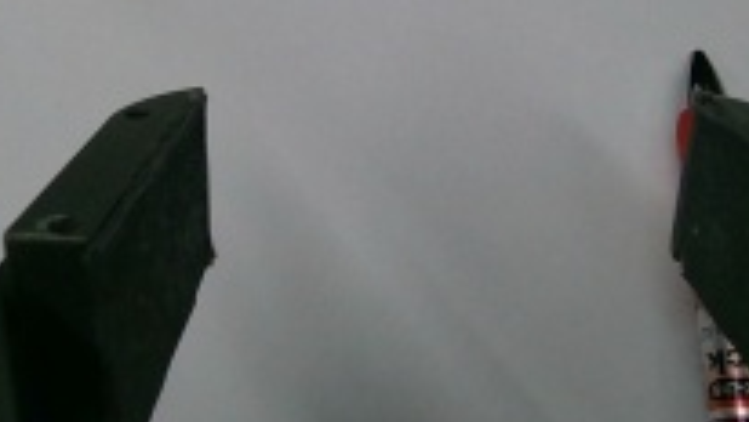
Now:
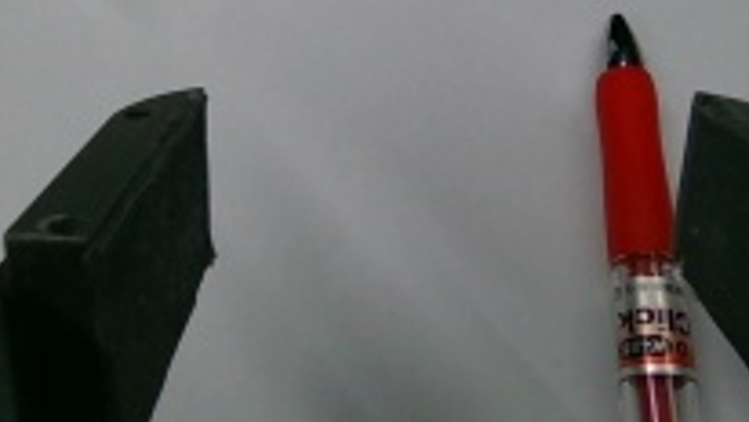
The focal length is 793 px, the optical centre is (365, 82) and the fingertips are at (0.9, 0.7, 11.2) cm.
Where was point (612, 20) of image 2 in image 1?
[693, 56]
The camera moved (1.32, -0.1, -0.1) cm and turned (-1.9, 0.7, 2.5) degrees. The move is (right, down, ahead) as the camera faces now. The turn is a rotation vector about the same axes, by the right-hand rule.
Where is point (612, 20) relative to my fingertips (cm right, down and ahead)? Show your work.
Match in image 1: (693, 56)
Lens distortion: small
Without the rotation = (693, 56) rotated by (1.9, -0.7, -2.5) degrees = (680, 16)
Parallax in x = 680 - 612 = 68 px
Pixels from centre = 680 - 365 = 315 px
Depth = (focal length * move right - pixels from centre * move ahead) / parallax = (793 * 1.32 - 315 * (-0.1)) / 68 = (1046.76 - (-31.5)) / 68 = 1078.26 / 68 = 15.9 cm
Right of the camera = (x - centre x) * depth / focal length = (612 - 365) * 15.9 / 793 = 5.0 cm
Down from the camera = (y - centre y) * depth / focal length = (20 - 82) * 15.9 / 793 = -1.2 cm
Offset = (right, down, depth) - fingertips = (5.0, -1.2, 15.9) - (0.9, 0.7, 11.2) = (4.1, -1.9, 4.7) cm
Between the fingers? no
